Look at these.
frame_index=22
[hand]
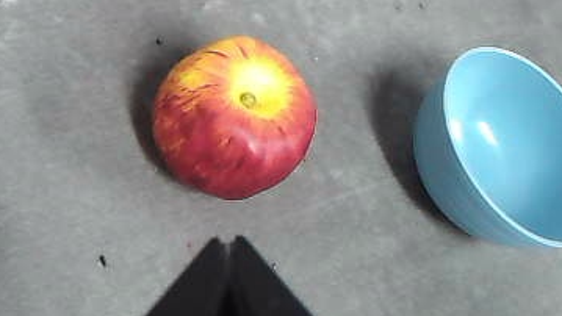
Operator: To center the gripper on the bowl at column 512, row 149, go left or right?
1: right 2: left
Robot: 1
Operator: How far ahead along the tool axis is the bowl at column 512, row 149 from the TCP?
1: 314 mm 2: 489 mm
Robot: 1
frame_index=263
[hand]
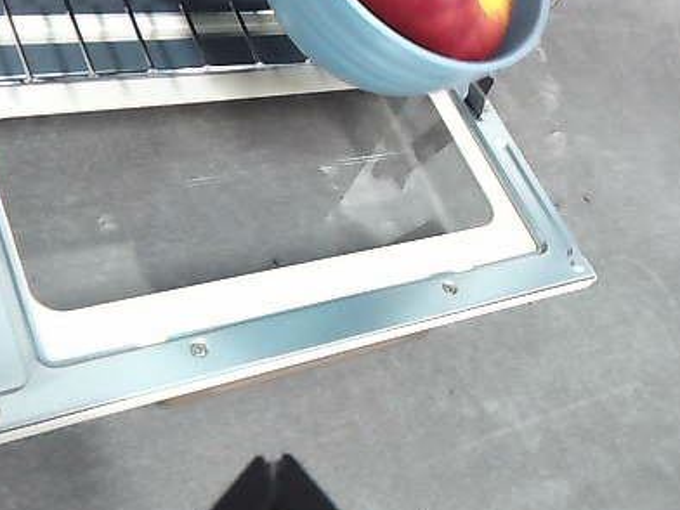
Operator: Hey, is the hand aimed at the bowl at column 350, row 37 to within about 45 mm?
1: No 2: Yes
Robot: 1
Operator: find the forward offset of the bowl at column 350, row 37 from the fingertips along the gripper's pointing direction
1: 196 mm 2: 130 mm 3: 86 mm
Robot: 1
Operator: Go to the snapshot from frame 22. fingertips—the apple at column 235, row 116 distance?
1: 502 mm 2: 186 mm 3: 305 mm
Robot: 2
